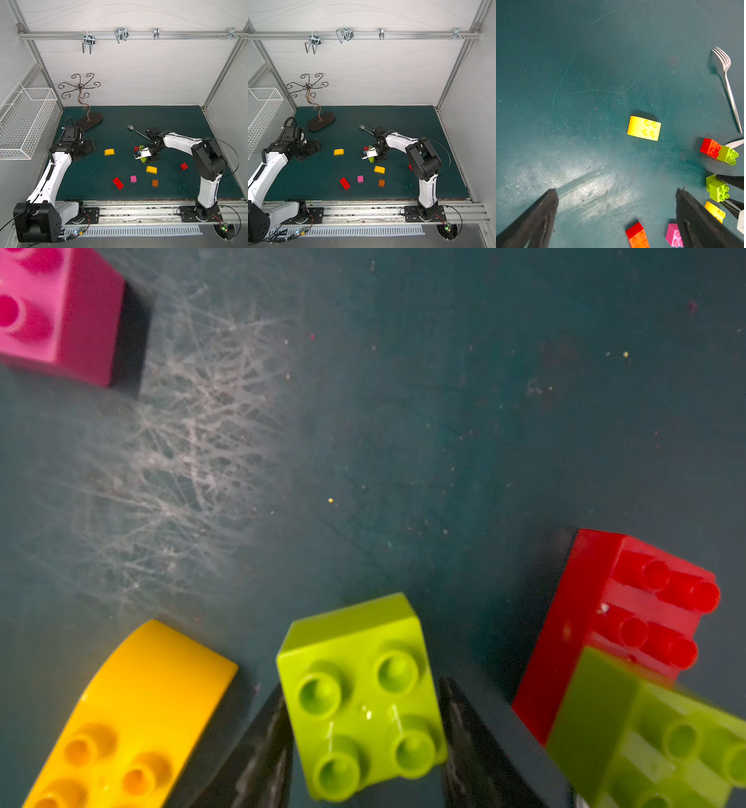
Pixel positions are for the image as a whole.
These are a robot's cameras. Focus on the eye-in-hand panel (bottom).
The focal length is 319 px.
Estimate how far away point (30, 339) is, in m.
0.08
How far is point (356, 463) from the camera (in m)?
0.11
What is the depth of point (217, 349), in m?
0.10
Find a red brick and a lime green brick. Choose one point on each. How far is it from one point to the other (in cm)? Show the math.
Red brick: at (610, 603), depth ≈ 9.5 cm
Lime green brick: at (359, 713), depth ≈ 7.3 cm
Difference in the image plane ≈ 7.6 cm
Depth difference = 9.5 − 7.3 = 2.2 cm
Total distance = √(difference in the image plane² + depth difference²) = √(7.6² + 2.2²) = 7.9 cm
